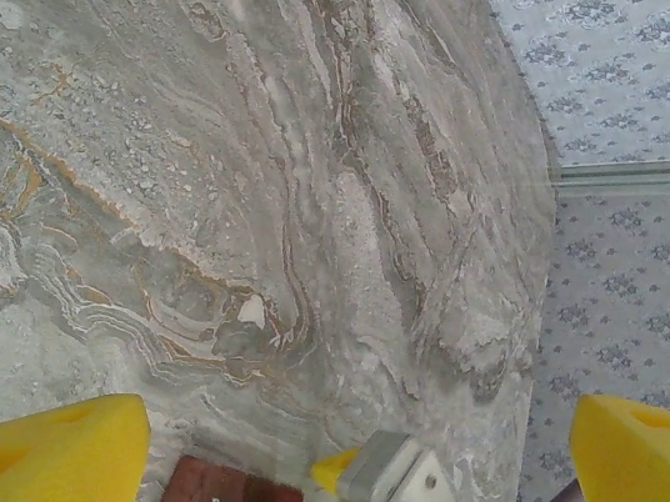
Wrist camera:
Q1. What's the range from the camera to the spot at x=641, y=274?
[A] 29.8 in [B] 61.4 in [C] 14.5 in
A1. [A] 29.8 in

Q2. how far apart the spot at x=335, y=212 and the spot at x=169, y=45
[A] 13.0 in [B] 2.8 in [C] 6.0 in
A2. [C] 6.0 in

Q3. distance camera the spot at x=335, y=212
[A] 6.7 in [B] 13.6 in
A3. [B] 13.6 in

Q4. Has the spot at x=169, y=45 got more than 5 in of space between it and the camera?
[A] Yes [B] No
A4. [A] Yes

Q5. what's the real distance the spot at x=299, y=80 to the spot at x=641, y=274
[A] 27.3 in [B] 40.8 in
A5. [A] 27.3 in

